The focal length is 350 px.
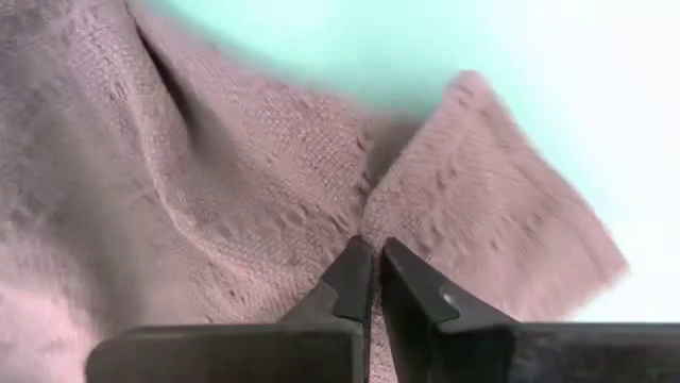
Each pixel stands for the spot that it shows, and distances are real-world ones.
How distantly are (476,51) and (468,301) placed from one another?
10.9 cm

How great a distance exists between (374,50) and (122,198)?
11.7 cm

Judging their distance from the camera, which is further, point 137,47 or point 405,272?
point 137,47

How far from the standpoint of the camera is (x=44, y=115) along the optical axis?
12.9cm

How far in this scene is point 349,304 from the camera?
0.212ft

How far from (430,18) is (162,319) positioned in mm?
164

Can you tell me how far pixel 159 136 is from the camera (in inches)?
5.00

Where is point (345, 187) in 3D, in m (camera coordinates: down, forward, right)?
(-0.003, 0.125, 0.001)

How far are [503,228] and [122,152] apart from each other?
5.76 inches

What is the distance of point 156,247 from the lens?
14.0 cm

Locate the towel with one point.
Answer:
[366,230]

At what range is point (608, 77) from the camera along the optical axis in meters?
0.136

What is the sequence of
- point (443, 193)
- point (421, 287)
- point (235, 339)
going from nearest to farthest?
point (235, 339) < point (421, 287) < point (443, 193)

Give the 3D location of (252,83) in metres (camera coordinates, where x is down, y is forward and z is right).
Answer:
(-0.041, 0.126, -0.033)

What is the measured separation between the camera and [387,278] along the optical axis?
0.088 m

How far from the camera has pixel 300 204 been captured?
0.127 m

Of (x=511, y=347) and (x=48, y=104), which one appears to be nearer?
(x=511, y=347)

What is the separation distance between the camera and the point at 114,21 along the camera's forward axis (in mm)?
124
